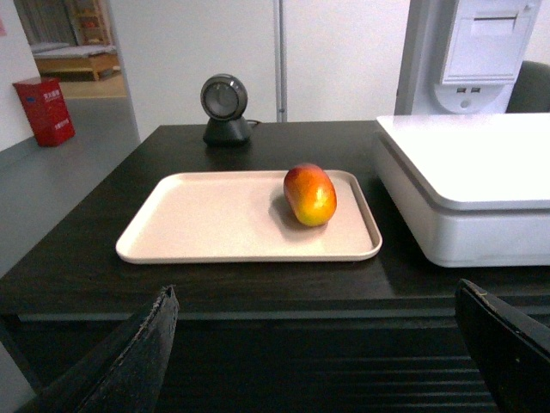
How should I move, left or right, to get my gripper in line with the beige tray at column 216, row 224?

Left

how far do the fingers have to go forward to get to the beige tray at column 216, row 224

~305 millimeters

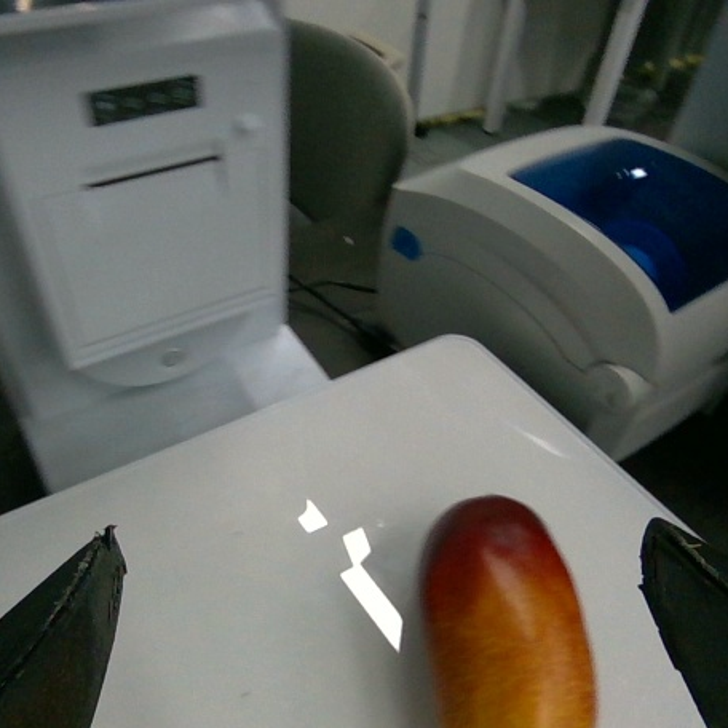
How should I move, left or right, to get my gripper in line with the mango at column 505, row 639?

Right

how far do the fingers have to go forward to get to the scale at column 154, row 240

~227 millimeters

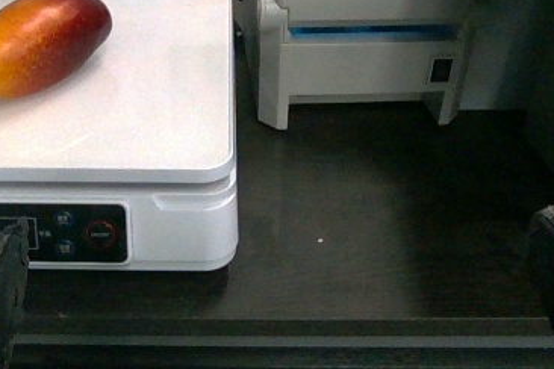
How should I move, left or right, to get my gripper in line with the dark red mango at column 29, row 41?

Left

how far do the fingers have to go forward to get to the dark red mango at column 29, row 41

~268 millimeters

